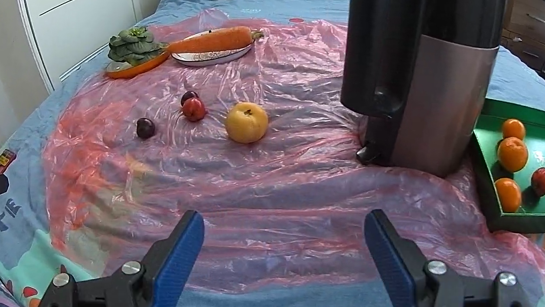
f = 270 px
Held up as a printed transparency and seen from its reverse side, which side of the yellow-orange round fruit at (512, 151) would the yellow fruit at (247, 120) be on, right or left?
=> Right
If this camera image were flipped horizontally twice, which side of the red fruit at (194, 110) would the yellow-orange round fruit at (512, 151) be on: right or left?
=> Right
